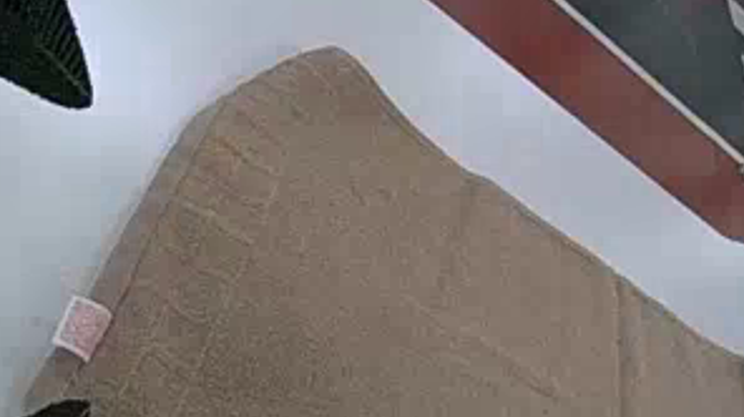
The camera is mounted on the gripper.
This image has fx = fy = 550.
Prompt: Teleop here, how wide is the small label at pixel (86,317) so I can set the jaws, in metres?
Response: 0.021 m

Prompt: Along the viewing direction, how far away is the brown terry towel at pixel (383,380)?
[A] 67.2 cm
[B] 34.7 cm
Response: B

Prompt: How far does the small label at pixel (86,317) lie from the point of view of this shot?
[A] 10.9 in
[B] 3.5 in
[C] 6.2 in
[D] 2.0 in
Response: A

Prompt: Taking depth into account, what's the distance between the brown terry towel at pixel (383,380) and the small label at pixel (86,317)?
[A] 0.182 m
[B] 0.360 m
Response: A

